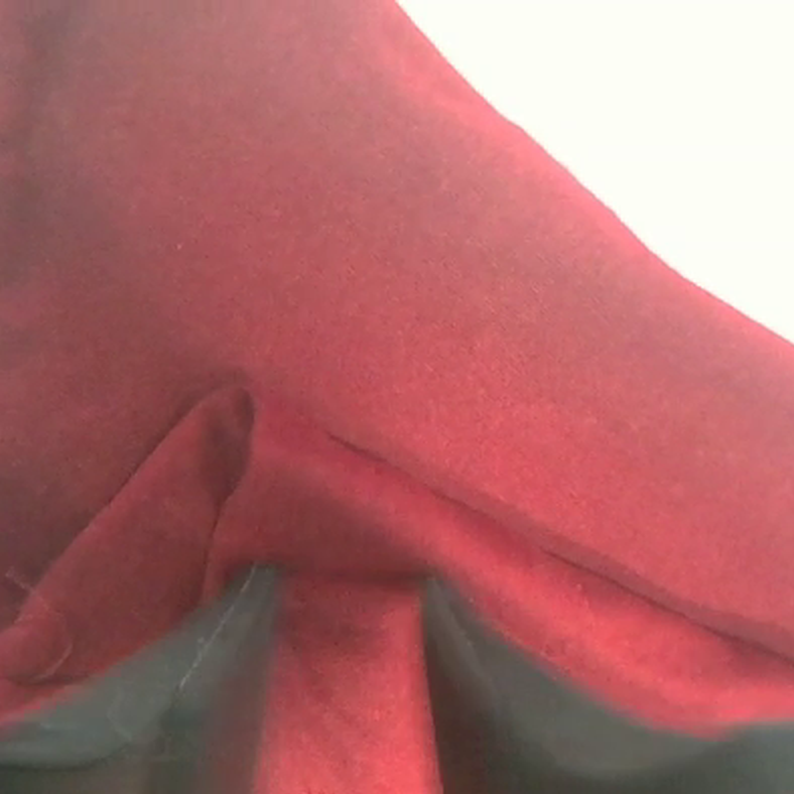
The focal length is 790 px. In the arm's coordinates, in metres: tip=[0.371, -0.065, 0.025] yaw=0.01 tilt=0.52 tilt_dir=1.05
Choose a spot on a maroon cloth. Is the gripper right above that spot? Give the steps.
Maroon cloth: at (234, 293)
Where the gripper would land: (339, 586)
Error right in the image ~ -0.015 m
Error up in the image ~ 0.054 m
Image right, in the arm's axes = (cos(yaw), sin(yaw)) = (cos(0.01), sin(0.01)) = (1.000, 0.010)
Image up, in the arm's axes = (-sin(yaw), cos(yaw)) = (-0.010, 1.000)
Move = error right * image right + error up * image up = -0.015 * (1.000, 0.010) + 0.054 * (-0.010, 1.000) = (-0.016, 0.054) m
Goal = tip + move = (0.371, -0.065) + (-0.016, 0.054) = (0.355, -0.011) m
Length of the move = sqrt((-0.016)**2 + 0.054**2) = 0.056 m
Lined up (within 0.02 m)? 0.056 >= 0.02, so no
